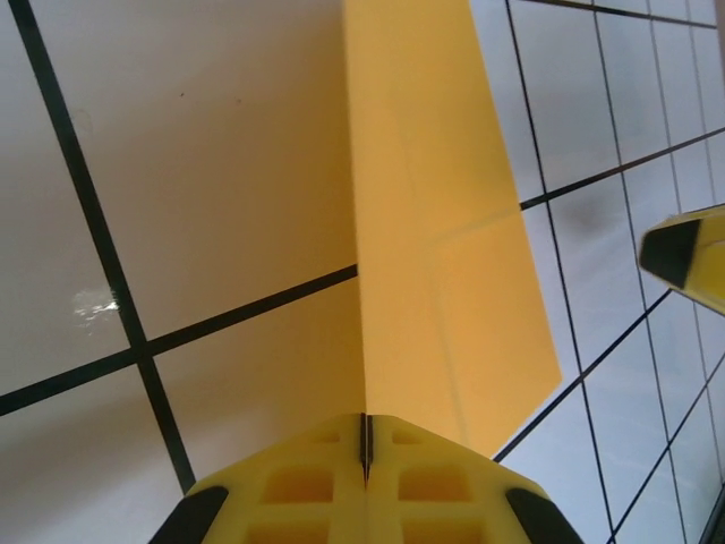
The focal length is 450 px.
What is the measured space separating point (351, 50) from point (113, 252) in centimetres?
10.2

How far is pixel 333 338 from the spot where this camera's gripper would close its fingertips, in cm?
5.2

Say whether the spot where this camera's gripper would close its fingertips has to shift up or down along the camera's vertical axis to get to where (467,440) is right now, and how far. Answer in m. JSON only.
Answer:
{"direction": "down", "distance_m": 0.033}

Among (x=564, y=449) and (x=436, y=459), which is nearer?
(x=436, y=459)

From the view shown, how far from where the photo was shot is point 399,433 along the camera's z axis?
8.2 cm

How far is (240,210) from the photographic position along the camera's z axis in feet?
0.41

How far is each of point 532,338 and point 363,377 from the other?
104 millimetres

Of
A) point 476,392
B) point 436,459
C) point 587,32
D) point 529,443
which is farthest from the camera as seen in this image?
point 587,32

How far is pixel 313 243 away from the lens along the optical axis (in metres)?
0.14

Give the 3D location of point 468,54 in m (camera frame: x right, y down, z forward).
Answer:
(0.047, -0.095, 0.193)

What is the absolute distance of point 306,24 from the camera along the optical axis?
0.14 metres

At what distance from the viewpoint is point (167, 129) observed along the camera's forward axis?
0.374ft

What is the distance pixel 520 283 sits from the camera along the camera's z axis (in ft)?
0.69

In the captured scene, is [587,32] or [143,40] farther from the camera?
[587,32]

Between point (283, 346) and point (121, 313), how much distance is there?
0.04 m

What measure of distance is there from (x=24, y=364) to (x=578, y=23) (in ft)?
1.01

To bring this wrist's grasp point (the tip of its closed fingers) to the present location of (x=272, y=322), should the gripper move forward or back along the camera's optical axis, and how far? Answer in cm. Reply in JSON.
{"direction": "forward", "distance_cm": 3.7}

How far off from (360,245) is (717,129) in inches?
18.49

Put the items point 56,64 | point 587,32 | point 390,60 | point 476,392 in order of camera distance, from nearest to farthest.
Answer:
point 56,64 → point 390,60 → point 476,392 → point 587,32

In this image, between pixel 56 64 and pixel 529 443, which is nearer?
pixel 56 64

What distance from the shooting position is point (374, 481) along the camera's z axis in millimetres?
65

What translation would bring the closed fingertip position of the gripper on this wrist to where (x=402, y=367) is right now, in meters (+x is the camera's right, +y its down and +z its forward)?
(0.014, -0.001, 0.068)

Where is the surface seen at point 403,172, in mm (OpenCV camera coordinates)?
(16, -38, 166)

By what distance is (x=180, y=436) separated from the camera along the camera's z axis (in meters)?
0.11

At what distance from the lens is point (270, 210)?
13.1 centimetres

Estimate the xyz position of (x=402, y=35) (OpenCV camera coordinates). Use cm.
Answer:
(1.6, -9.0, 16.9)
